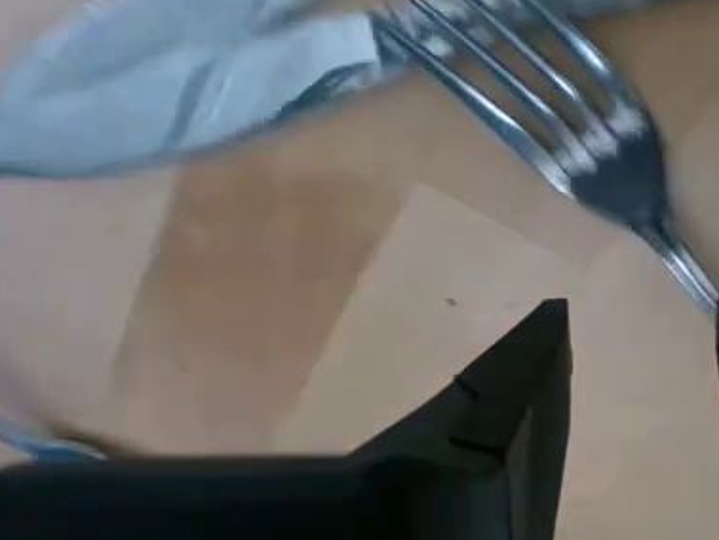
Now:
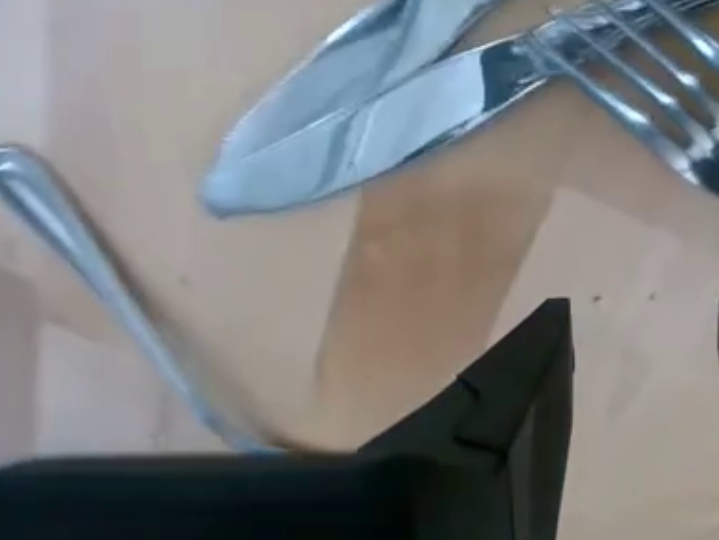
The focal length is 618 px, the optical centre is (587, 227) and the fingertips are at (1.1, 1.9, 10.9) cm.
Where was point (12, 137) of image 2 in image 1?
out of view
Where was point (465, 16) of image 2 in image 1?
out of view
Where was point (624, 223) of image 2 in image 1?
[486, 227]
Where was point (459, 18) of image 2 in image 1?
out of view
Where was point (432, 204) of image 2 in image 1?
[268, 187]
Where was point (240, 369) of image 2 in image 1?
[18, 355]
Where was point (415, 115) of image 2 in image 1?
[275, 79]
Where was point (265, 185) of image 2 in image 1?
[71, 138]
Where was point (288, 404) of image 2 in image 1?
[79, 395]
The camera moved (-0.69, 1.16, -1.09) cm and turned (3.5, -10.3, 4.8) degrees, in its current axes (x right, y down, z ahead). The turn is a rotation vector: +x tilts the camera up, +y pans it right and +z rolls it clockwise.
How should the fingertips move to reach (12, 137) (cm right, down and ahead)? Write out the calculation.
In image 1: out of view, so can't triangulate
Depth ≈ 18.2 cm
Right of the camera ≈ -17.2 cm
Down from the camera ≈ -2.7 cm
From the fingertips = (right, down, depth) − fingertips = (-17.2, -2.7, 18.2) − (1.1, 1.9, 10.9) = (-18.3, -4.6, 7.3) cm
Between the fingers? no
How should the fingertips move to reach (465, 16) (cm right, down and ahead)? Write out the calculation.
In image 1: out of view, so can't triangulate
Depth ≈ 14.7 cm
Right of the camera = (x − centre x) × depth ÷ focal length = (465 − 587) × 14.7 ÷ 618 = -2.9 cm
Down from the camera = (y − centre y) × depth ÷ focal length = (16 − 227) × 14.7 ÷ 618 = -5.0 cm
From the fingertips = (right, down, depth) − fingertips = (-2.9, -5.0, 14.7) − (1.1, 1.9, 10.9) = (-4.0, -6.9, 3.8) cm
Between the fingers? no
